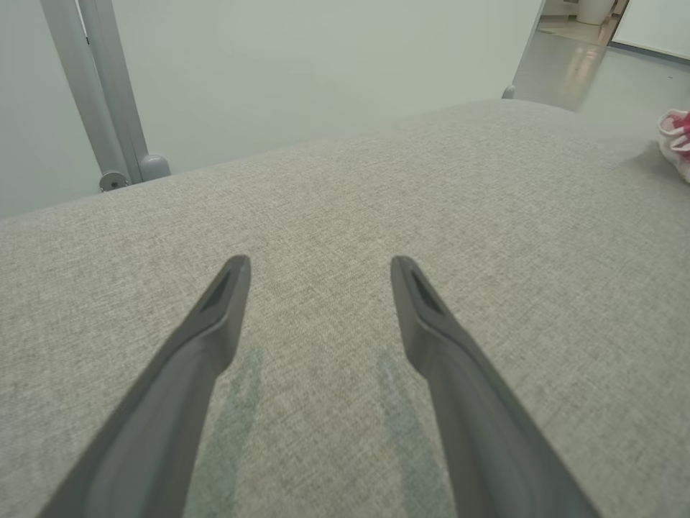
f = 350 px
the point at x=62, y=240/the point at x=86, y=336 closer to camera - the point at x=86, y=336
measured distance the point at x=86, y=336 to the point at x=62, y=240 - 0.077 m
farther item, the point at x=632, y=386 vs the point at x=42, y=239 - the point at x=42, y=239
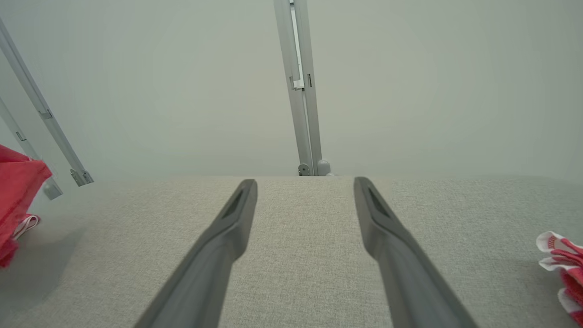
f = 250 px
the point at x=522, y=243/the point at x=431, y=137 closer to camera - the point at x=522, y=243
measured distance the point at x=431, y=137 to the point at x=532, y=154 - 0.254 m
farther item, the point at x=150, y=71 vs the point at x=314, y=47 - the point at x=150, y=71
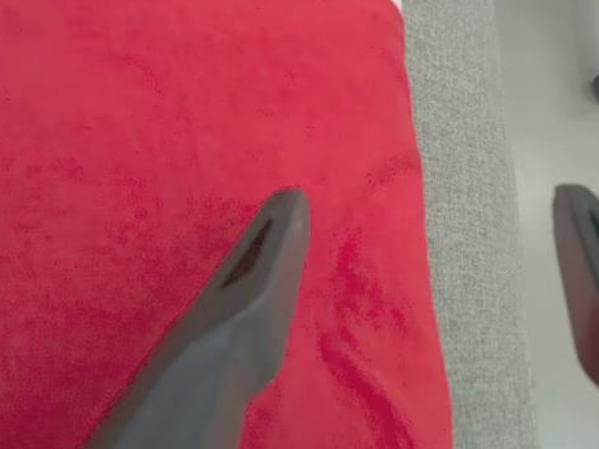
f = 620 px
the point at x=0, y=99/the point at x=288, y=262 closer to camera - the point at x=288, y=262
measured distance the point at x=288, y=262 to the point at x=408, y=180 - 0.072 m
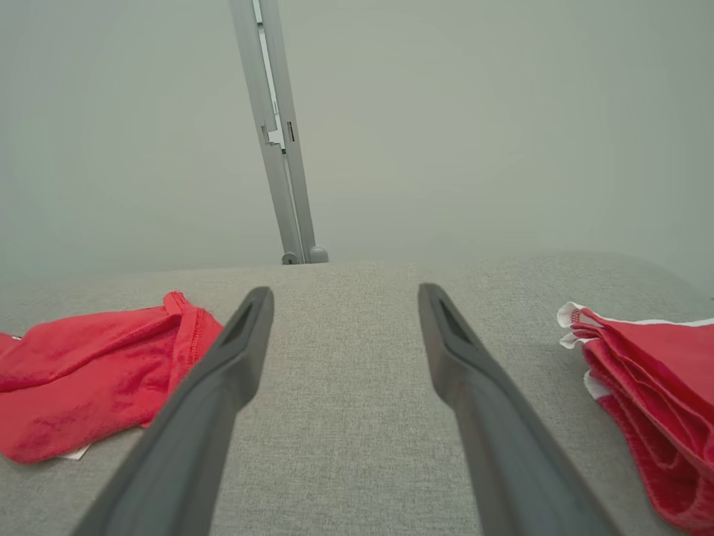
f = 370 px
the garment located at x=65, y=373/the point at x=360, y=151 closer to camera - the garment located at x=65, y=373
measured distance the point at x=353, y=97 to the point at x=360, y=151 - 0.096 m
